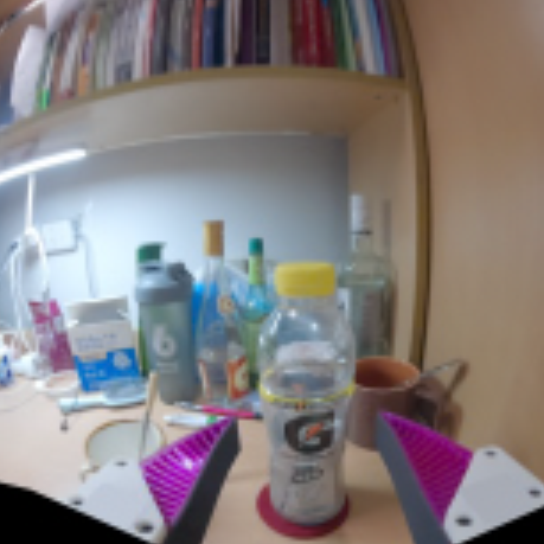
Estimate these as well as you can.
1. Compared with point (108, 417), is the sports-drink bottle at pixel (307, 392) closer to the camera?
Yes
2. depth from camera for point (183, 225)
I need it in cm.
72.8
3. Please give distance of the sports-drink bottle at pixel (307, 392) from the small red coaster at pixel (307, 531). I need it in cm.
16.8
